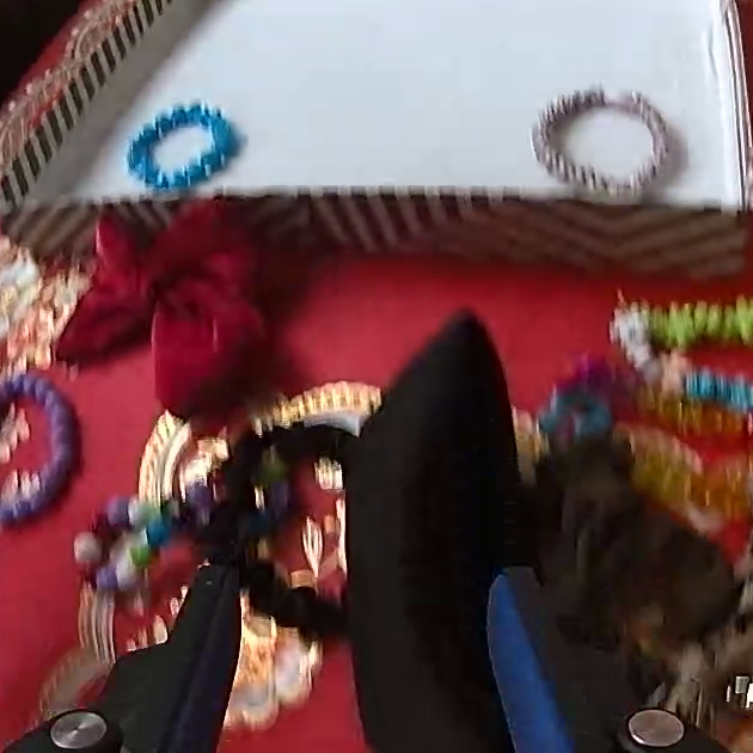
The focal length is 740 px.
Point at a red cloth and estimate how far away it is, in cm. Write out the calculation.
Pixel: (189, 285)
Edges: (153, 361), (209, 200)
Size in pixels = sqrt((209 - 153)^2 + (361 - 200)^2) = 170 px
Real size: about 6.2 cm
Depth = focal length * real size / size in pixels = 740 * 6.2 / 170 = 27.0 cm
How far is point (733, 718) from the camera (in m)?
0.15
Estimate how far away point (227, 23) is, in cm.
40.4
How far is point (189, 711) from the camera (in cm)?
8.5
